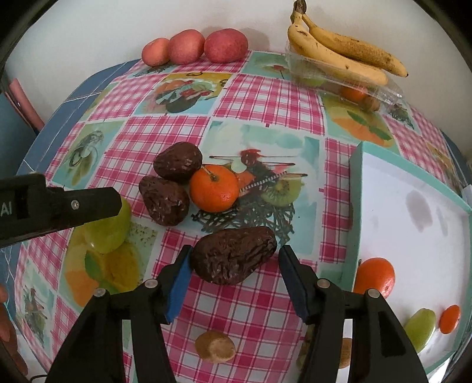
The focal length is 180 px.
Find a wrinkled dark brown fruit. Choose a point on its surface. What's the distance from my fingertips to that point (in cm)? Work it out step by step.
Where the fingertips would meet: at (236, 252), depth: about 12.9 cm
Wrinkled dark brown fruit: at (225, 257), depth: about 10.2 cm
Ahead = object depth - fingertip depth = 10.2 - 12.9 = -2.7 cm
Right of the fingertips: about -0.7 cm
Down from the fingertips: about -0.5 cm
Straight-line distance = sqrt(ahead^2 + right^2 + down^2) = sqrt((-2.7)^2 + (-0.7)^2 + (-0.5)^2) = 2.8 cm
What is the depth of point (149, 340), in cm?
4.3
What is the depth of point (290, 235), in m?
0.132
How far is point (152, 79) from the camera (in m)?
0.240
